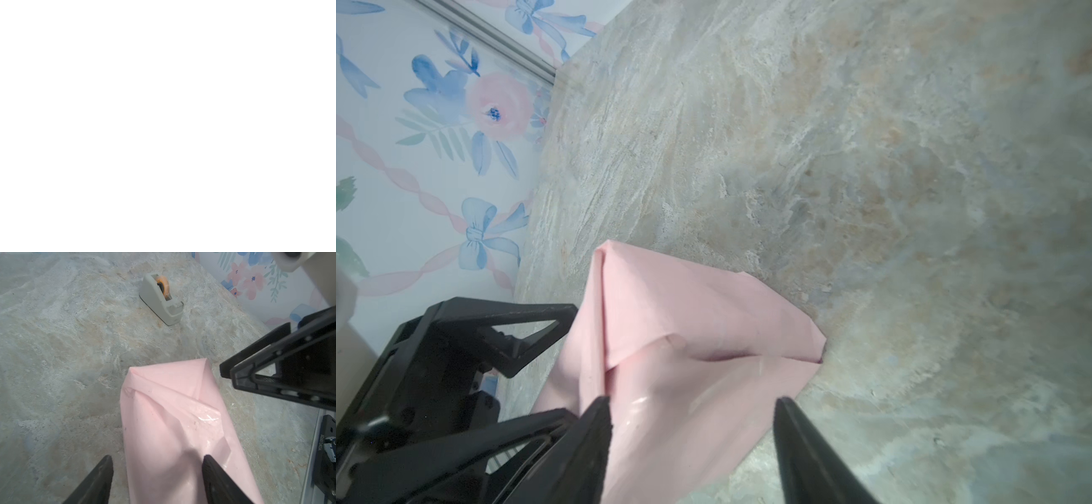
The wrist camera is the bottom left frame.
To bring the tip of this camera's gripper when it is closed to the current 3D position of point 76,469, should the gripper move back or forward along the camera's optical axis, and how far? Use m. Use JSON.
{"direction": "forward", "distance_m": 0.077}

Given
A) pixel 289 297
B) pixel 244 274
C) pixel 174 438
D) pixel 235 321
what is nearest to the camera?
pixel 174 438

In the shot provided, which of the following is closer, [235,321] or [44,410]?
[44,410]

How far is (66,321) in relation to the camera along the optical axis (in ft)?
0.850

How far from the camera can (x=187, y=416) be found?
0.104 meters

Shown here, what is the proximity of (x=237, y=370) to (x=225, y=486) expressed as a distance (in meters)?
0.078

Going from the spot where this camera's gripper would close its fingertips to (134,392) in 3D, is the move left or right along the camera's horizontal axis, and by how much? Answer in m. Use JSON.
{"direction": "left", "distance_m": 0.019}

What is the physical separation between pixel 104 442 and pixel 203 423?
0.156 meters

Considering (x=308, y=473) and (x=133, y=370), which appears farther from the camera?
(x=308, y=473)

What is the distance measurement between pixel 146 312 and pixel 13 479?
35.0 centimetres

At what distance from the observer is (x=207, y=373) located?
135 millimetres

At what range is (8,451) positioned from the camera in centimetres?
15.4

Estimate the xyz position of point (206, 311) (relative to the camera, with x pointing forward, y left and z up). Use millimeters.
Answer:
(441, -114, 186)

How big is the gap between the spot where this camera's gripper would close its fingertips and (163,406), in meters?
0.035

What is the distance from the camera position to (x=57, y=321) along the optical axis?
253mm

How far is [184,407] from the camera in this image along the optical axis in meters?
0.105

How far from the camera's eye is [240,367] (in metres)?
0.115

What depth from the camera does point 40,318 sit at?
0.243m

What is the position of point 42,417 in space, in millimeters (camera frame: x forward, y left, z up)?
(180, 171, -51)

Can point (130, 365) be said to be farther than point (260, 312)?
No

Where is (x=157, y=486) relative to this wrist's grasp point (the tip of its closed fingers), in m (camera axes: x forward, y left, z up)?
(-0.006, 0.000, -0.011)

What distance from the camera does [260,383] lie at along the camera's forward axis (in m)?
0.114

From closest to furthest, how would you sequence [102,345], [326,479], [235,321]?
[102,345]
[326,479]
[235,321]

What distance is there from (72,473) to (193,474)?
6.48 inches

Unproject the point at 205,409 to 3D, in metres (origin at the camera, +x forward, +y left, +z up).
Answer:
(0.109, -0.028, -0.023)

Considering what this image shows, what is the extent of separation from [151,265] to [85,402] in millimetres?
453

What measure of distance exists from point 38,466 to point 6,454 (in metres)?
0.038
